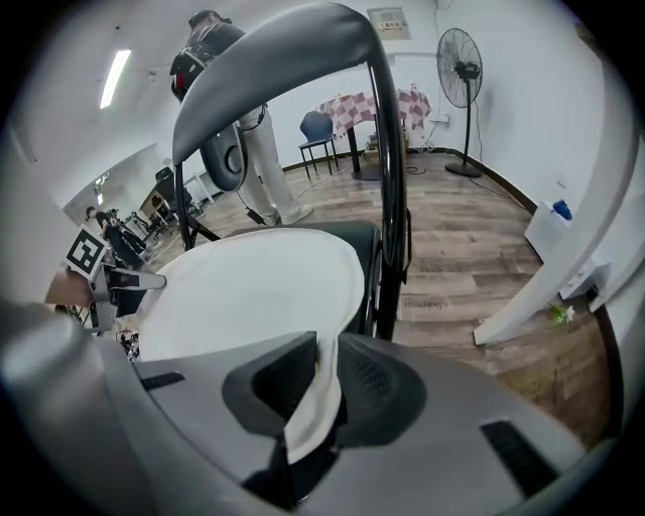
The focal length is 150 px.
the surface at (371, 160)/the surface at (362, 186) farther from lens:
The surface at (371, 160).
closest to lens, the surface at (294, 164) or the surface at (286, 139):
The surface at (286, 139).
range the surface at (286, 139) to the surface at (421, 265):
2.75 m.
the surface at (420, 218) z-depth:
0.80 m.
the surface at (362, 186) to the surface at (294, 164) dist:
1.81 m.
